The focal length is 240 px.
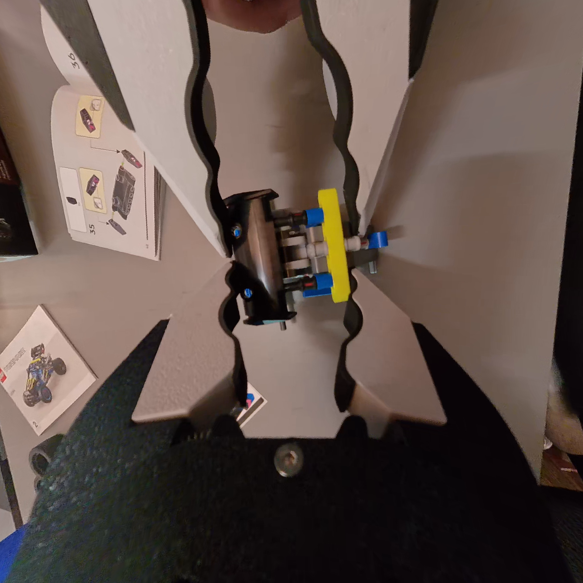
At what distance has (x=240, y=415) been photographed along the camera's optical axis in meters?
0.22

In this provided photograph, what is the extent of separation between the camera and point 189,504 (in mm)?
44

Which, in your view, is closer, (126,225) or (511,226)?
(511,226)

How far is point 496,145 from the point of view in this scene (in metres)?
0.15

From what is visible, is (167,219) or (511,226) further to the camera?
(167,219)

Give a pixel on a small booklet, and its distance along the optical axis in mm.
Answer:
(41,366), 281 mm

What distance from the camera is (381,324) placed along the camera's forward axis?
0.298ft

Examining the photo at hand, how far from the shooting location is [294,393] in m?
0.21

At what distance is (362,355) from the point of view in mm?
78

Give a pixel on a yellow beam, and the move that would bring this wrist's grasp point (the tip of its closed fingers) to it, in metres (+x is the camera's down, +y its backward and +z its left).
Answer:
(334, 246), offset (-0.008, 0.034, -0.021)

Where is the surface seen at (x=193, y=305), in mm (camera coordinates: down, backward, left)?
(6, -100, 40)

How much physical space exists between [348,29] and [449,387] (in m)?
0.10

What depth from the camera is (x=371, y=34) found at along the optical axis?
0.07 meters

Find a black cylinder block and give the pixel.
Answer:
[261, 252]

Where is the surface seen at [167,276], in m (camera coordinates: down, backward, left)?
(-0.014, -0.222, 0.113)

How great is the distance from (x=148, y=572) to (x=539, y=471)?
9.55 inches

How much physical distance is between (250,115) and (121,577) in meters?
0.23

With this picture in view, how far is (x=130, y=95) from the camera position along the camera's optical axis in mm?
75

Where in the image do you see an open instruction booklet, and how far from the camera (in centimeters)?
[104,189], 21.2 centimeters

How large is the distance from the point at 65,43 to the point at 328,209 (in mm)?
260

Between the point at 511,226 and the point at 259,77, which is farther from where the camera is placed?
the point at 259,77
